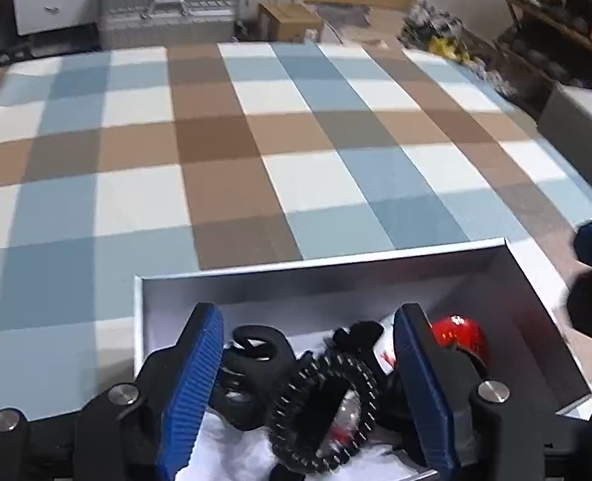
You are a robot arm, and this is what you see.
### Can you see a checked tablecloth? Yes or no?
Yes.

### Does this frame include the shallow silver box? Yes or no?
Yes.

